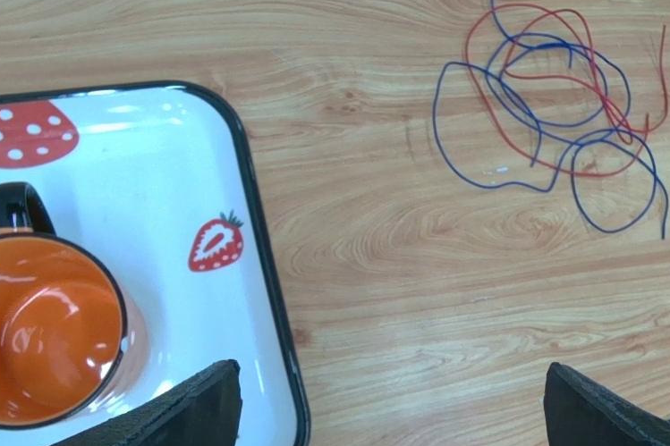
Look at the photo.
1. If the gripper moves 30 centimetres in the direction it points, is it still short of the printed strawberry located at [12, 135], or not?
no
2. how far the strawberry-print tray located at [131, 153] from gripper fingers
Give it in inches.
About 11.6 inches straight-line.
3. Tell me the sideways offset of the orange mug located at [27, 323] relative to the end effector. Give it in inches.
8.3 inches left, roughly.
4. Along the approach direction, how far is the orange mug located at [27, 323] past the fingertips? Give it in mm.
I'd say 119 millimetres.
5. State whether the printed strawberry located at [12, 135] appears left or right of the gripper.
Left, as far as I can tell.
